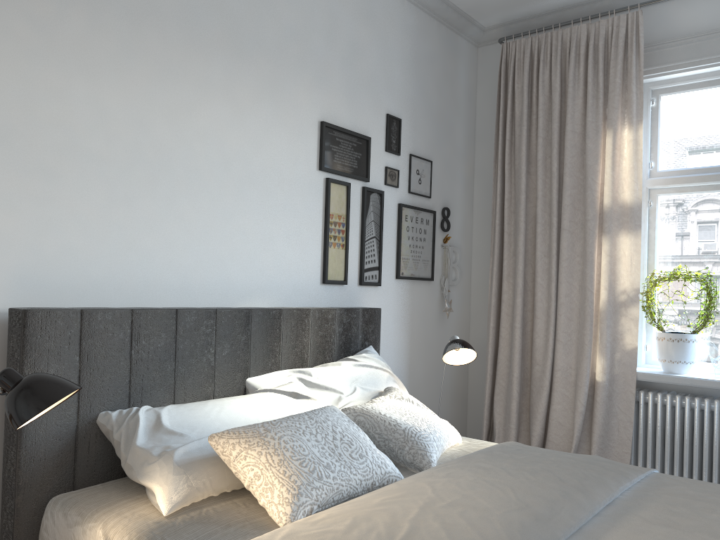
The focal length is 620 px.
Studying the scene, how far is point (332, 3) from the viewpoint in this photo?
298 cm

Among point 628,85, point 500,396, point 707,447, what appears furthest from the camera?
point 500,396

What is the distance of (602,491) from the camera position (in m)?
1.78

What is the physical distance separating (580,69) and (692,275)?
1279mm

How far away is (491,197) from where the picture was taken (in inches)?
158

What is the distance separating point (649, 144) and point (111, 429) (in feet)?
10.2

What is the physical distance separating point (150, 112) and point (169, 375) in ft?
3.06

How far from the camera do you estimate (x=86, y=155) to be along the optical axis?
6.73 ft

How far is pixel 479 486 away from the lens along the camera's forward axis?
1665 millimetres

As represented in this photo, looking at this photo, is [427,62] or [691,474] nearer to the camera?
[691,474]

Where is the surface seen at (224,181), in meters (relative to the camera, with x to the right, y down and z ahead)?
(-0.54, -0.40, 2.49)

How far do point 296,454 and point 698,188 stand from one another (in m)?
2.77

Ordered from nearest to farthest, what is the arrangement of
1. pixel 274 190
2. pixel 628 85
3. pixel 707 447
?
pixel 274 190
pixel 707 447
pixel 628 85

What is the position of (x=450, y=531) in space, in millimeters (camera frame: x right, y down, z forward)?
(201, 558, 1388)

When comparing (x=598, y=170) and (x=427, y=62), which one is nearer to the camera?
(x=598, y=170)

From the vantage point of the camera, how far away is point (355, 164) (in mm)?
3115

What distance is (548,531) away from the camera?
1.46 m

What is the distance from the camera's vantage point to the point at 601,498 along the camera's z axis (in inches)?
68.3

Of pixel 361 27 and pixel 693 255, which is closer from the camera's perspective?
pixel 361 27

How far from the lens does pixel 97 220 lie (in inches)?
82.0

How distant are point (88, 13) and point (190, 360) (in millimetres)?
1201

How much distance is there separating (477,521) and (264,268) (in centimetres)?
153

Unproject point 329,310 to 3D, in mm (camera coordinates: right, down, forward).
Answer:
(-135, 128, 2748)
